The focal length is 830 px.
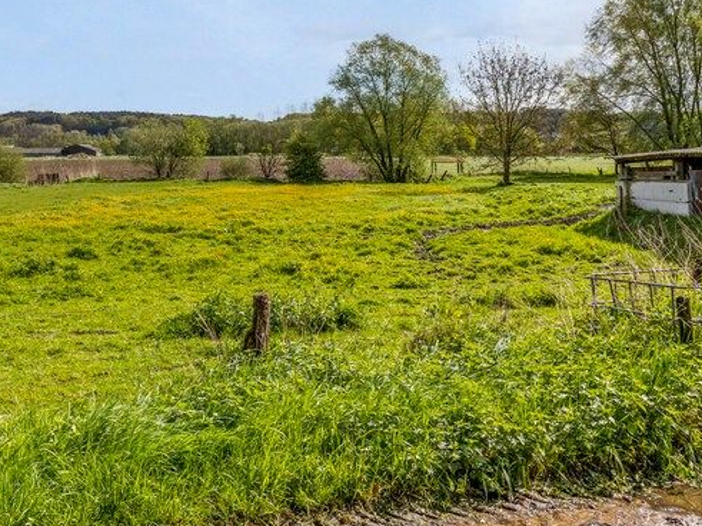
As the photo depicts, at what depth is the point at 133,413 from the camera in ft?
23.1

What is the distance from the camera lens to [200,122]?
68990 millimetres

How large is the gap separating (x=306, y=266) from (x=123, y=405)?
12488 mm

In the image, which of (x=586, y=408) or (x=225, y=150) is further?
(x=225, y=150)

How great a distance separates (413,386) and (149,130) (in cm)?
5805

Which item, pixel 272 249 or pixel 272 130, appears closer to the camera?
pixel 272 249

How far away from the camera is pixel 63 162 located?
199 ft

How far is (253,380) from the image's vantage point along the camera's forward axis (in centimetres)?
801

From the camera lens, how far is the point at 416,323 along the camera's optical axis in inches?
511

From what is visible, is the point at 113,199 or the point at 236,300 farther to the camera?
the point at 113,199

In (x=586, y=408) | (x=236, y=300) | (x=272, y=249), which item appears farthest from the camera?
(x=272, y=249)

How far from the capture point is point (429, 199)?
122 ft

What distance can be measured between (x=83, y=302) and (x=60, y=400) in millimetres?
7389

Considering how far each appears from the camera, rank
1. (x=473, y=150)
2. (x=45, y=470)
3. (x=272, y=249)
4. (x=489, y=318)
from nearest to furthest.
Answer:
(x=45, y=470) < (x=489, y=318) < (x=272, y=249) < (x=473, y=150)

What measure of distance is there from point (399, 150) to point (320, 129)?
6386 millimetres

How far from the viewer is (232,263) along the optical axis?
20511 mm

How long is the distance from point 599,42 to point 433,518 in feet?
132

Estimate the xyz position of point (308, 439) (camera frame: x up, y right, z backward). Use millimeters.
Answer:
(-1437, -390, -7098)

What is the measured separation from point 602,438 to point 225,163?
190ft

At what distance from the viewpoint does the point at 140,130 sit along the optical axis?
62.9 meters

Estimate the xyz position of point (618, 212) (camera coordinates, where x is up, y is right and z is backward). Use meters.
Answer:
(1.78, 8.56, -28.73)

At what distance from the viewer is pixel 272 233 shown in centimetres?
2502

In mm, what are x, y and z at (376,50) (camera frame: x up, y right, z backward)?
(14894, 1660, -57745)
